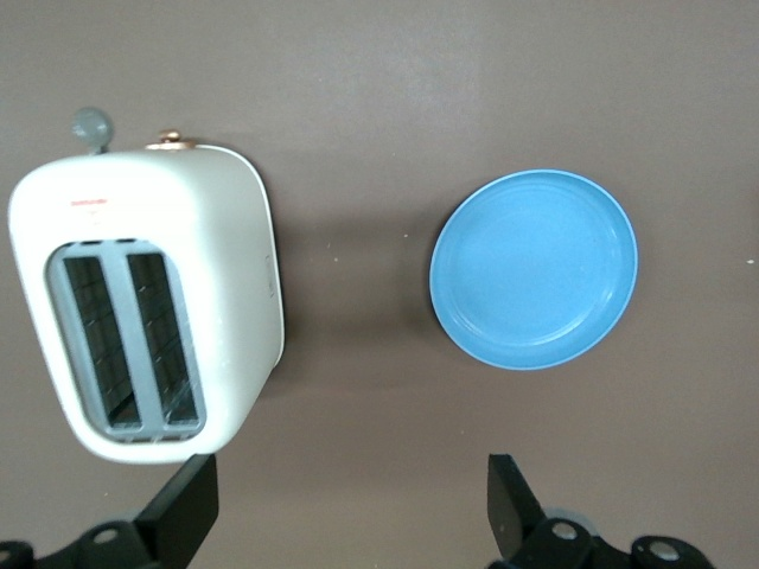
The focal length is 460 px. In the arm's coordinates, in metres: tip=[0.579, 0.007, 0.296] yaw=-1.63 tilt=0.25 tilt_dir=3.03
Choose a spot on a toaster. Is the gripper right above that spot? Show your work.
Toaster: pixel (148, 302)
Spot straight below the gripper: (375, 250)
Offset right in the picture ≈ -0.152 m
Offset up in the picture ≈ 0.004 m
Picture right, in the arm's axes = (cos(yaw), sin(yaw)) = (cos(-1.63), sin(-1.63)) = (-0.059, -0.998)
Picture up, in the arm's axes = (-sin(yaw), cos(yaw)) = (0.998, -0.059)
Move = offset right × picture right + offset up × picture up = -0.152 × (-0.059, -0.998) + 0.004 × (0.998, -0.059) = (0.013, 0.151) m
New position = tip + move = (0.579, 0.007) + (0.013, 0.151) = (0.592, 0.158) m
Distance to move = √(0.013² + 0.151²) = 0.152 m
Lined up (within 0.02 m)? 0.152 ≥ 0.02, so no
